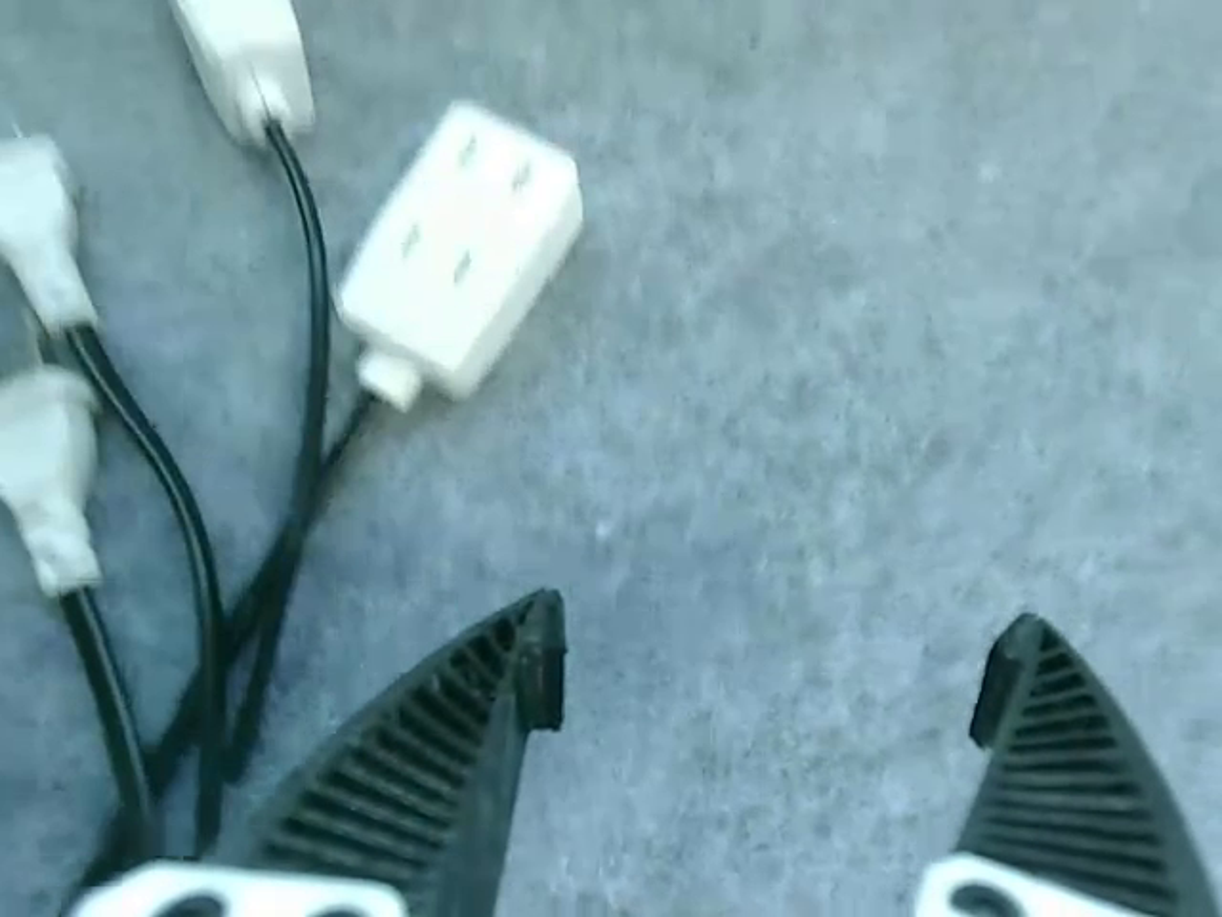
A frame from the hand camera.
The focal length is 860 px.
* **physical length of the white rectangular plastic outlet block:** 0.058 m
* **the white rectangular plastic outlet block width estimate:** 0.033 m
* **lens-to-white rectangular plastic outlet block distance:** 0.161 m
